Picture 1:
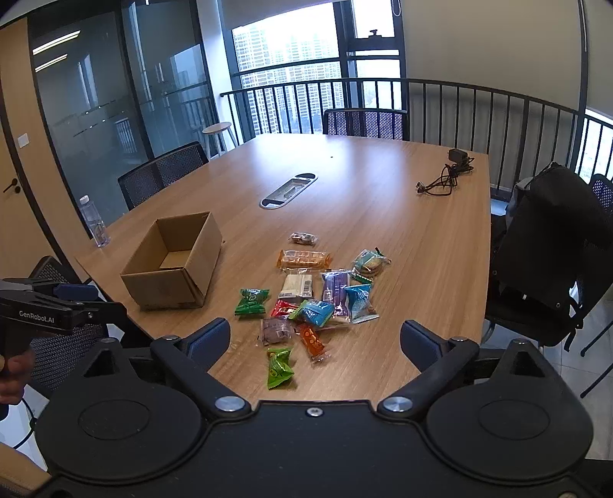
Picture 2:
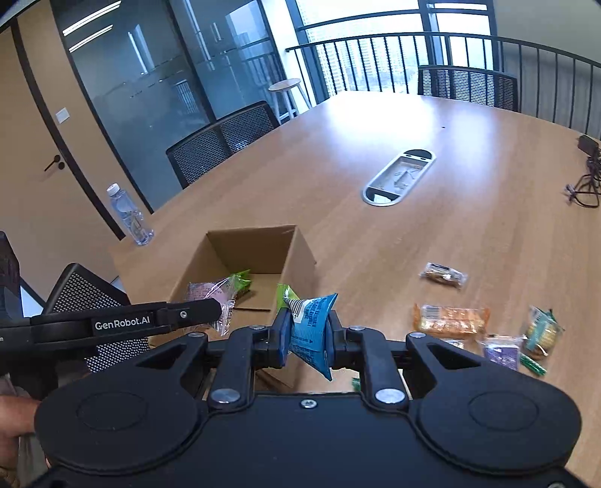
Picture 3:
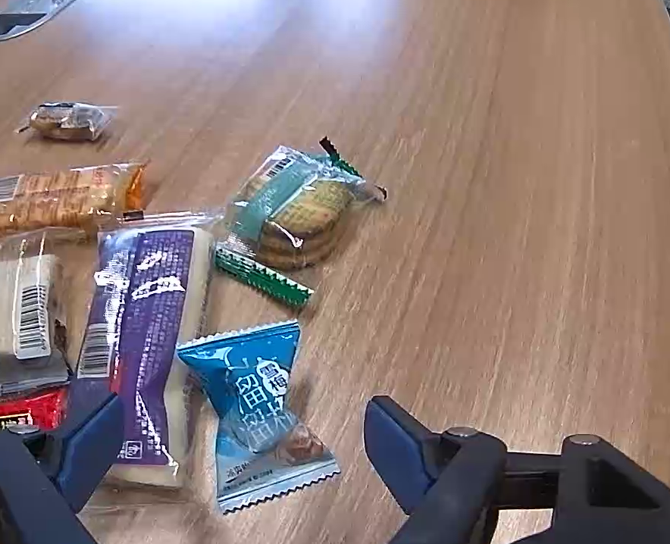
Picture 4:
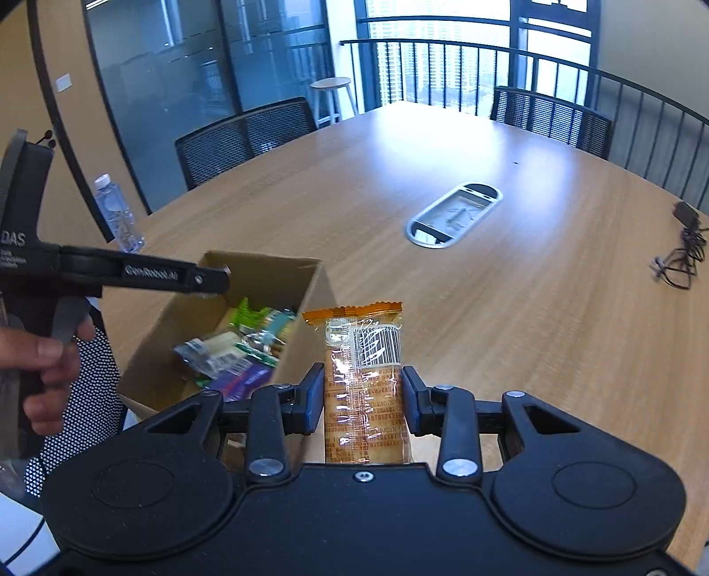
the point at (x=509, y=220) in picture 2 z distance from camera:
41.1 centimeters
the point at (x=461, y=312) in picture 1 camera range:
43.9 centimeters
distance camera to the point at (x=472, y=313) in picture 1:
43.5 centimeters
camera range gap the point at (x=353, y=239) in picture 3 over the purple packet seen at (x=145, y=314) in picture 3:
5.9 centimeters
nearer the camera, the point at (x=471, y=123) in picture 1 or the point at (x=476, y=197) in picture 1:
The point at (x=476, y=197) in picture 1
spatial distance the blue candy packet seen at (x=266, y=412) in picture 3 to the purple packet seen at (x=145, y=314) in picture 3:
6.5 centimeters
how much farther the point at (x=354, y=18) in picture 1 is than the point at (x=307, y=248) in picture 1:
105.9 centimeters
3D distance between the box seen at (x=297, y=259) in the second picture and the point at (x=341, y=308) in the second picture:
9.8 centimeters
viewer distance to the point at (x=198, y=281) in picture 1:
49.6 centimeters
